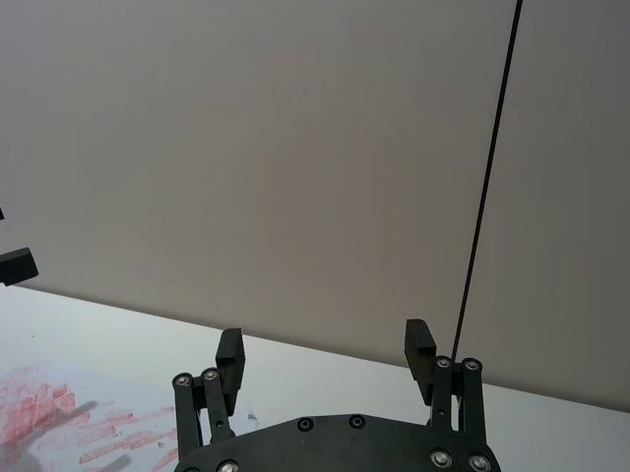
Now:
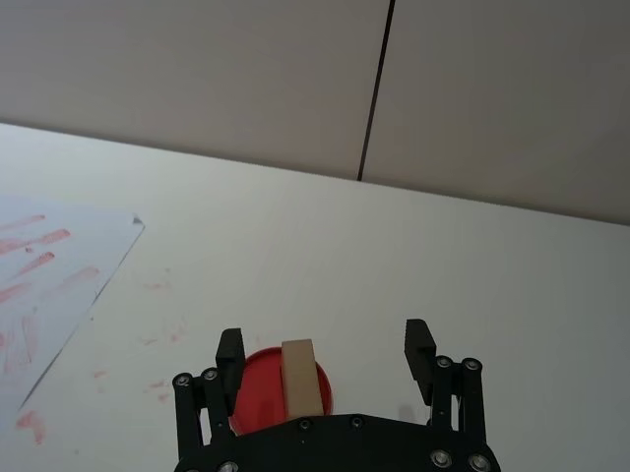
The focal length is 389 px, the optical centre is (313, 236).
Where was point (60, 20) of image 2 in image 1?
[206, 241]
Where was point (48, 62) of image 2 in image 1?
[188, 269]
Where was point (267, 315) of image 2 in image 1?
out of view
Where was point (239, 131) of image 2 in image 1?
[339, 327]
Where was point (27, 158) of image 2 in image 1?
[157, 346]
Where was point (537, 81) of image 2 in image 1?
[625, 298]
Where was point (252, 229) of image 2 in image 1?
hidden
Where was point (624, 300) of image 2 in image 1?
out of view
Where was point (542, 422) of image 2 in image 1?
out of view
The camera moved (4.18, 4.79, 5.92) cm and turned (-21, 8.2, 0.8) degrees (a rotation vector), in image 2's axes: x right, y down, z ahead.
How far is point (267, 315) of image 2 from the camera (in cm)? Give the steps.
In image 1: out of view, so can't triangulate
Depth ≈ 29.2 cm
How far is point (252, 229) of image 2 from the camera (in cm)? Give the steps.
In image 1: hidden, so can't triangulate
Depth ≈ 36.0 cm
